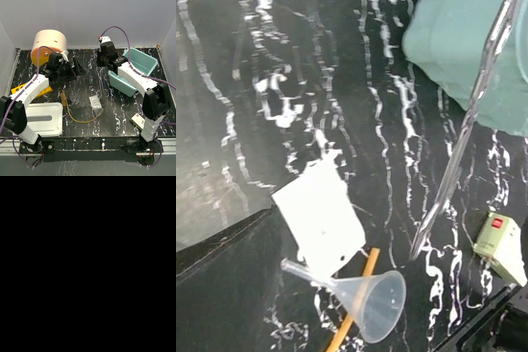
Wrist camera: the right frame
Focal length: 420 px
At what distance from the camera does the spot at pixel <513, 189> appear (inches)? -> 22.1 in.
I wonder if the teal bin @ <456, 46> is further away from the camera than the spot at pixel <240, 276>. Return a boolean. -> True
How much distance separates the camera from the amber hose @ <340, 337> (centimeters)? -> 38.7 cm.
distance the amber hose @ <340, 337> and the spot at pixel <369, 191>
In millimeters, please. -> 137 mm.
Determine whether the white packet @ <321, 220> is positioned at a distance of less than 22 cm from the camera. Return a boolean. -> False
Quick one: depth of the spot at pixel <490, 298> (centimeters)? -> 56.9 cm.
